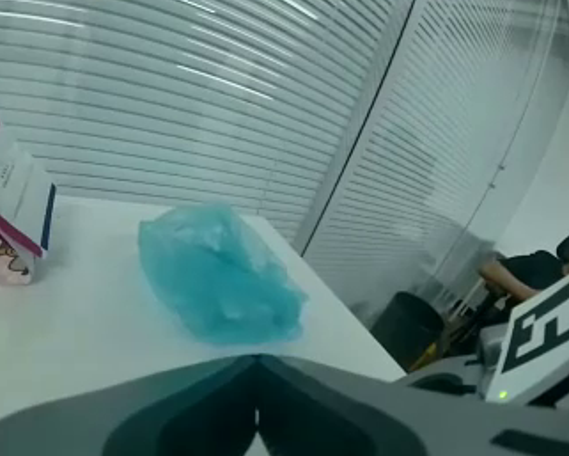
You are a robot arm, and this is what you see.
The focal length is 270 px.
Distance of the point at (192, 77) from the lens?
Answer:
Around 367 mm.
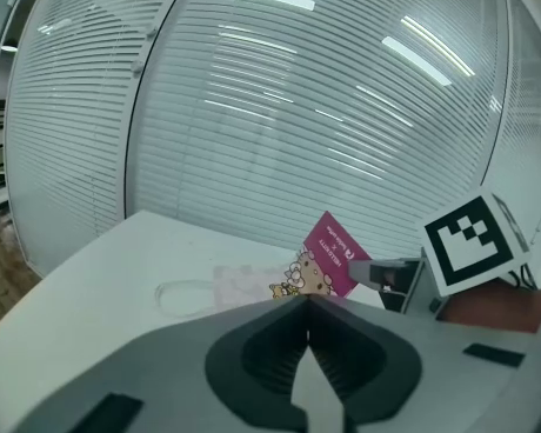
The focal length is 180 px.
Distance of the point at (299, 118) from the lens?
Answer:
Around 370 mm.
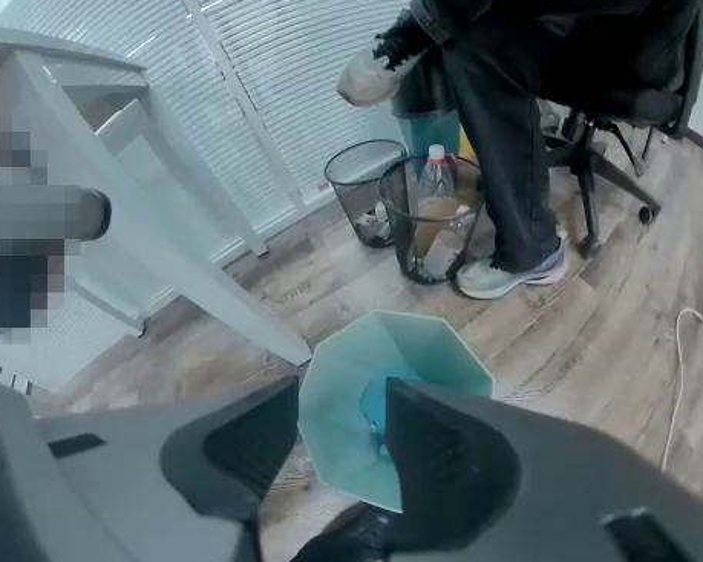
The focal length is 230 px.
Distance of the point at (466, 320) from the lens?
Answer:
Around 531 mm.
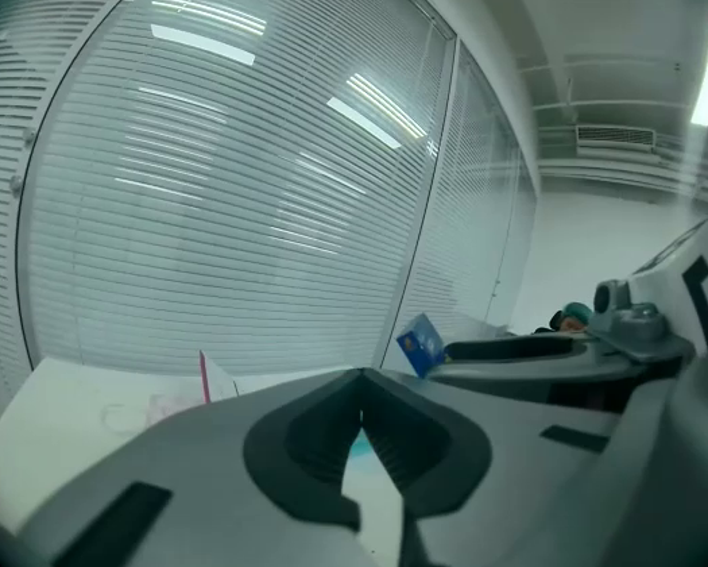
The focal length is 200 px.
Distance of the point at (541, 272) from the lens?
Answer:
Around 1814 mm.
